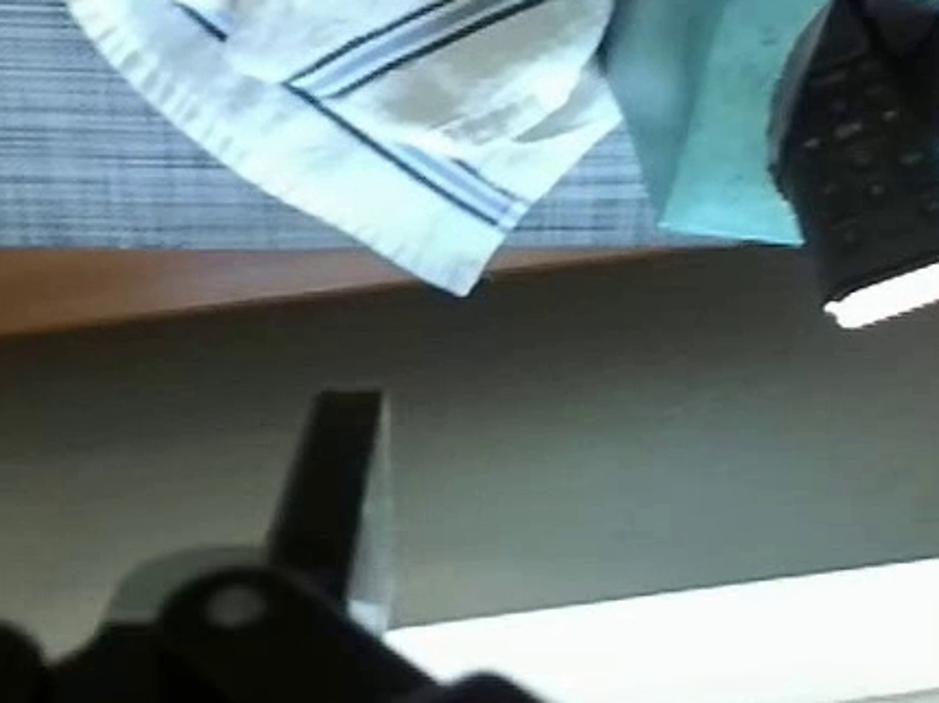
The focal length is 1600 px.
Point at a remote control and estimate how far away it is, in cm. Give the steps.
Position in the image: (883, 180)
Edges: (812, 53), (923, 305)
Span in pixels = √((923 - 812)² + (305 - 53)²) = 275 px
Actual span ≈ 8.7 cm
Distance from the camera = focal length × actual span / span in pixels = 1600 × 8.7 / 275 = 50.6 cm
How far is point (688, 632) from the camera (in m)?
0.623
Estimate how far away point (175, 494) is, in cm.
67.2
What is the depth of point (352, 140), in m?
0.609
